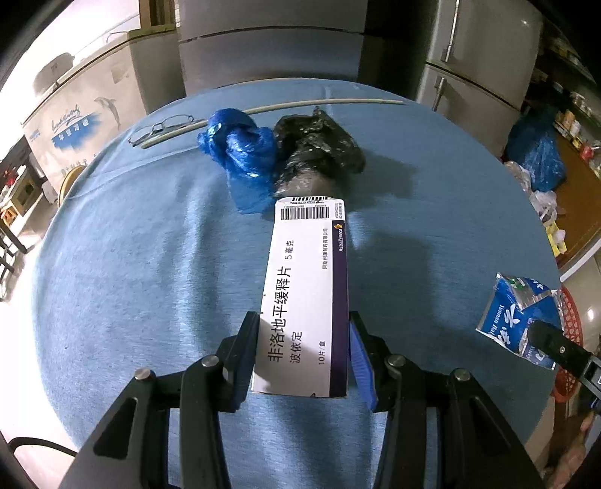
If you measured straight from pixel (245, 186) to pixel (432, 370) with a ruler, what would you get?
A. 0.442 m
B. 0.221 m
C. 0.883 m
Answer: B.
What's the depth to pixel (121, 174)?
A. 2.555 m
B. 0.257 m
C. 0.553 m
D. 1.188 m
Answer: B.
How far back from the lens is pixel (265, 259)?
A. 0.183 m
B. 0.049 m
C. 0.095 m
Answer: A.
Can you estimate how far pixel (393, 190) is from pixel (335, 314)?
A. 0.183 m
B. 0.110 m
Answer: A.
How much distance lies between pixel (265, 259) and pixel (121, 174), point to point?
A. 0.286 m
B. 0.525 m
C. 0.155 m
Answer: A.
